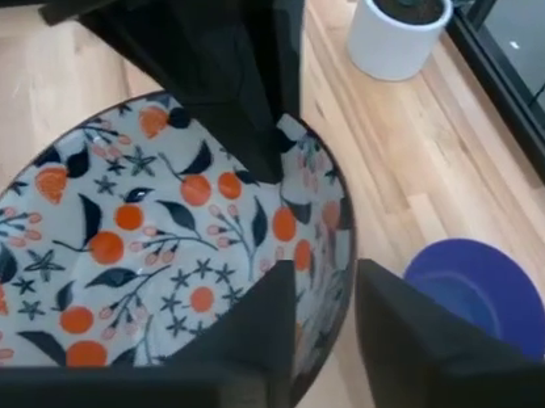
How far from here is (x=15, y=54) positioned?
0.441 meters

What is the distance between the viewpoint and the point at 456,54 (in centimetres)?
50.6

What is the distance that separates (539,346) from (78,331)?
32.0cm

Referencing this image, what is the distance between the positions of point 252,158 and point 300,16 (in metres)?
0.045

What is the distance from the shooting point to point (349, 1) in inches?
20.76

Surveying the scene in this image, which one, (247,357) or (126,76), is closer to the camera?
(247,357)

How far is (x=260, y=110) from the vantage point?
0.412 feet

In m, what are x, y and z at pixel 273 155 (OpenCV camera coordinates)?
(0.001, -0.016, 0.137)

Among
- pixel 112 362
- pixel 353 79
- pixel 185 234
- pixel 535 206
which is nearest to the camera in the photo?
pixel 112 362

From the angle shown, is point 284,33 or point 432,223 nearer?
point 284,33

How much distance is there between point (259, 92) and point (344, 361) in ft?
0.887

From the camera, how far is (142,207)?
0.567 feet

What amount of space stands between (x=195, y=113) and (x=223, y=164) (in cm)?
3.9

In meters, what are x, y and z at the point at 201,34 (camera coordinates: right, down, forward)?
(-0.017, -0.041, 0.103)

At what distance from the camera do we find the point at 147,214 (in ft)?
0.565

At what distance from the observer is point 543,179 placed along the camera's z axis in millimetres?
435

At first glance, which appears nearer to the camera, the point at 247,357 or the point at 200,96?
the point at 247,357

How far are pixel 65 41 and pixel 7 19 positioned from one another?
0.069m

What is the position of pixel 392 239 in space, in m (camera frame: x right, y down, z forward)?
(0.111, 0.033, 0.387)

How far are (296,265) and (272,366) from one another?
8.5 centimetres

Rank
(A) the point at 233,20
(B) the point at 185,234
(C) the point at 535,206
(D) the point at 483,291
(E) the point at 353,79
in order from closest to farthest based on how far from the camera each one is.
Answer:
(A) the point at 233,20, (B) the point at 185,234, (D) the point at 483,291, (C) the point at 535,206, (E) the point at 353,79

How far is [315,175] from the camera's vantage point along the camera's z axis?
13.0cm

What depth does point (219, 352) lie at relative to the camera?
0.060 meters
